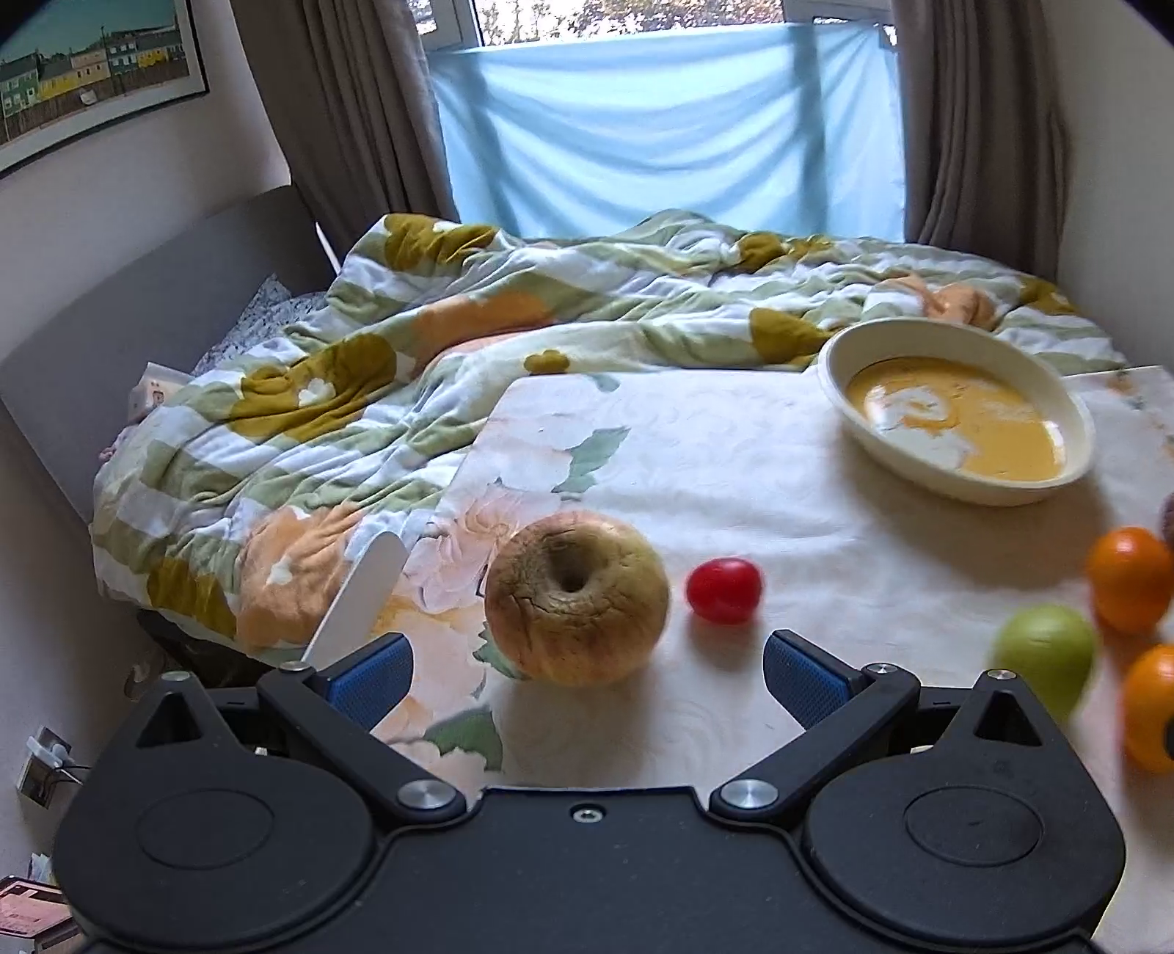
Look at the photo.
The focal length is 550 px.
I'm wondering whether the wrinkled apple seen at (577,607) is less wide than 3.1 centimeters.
nope

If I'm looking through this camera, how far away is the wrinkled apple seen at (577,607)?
190 millimeters, roughly.

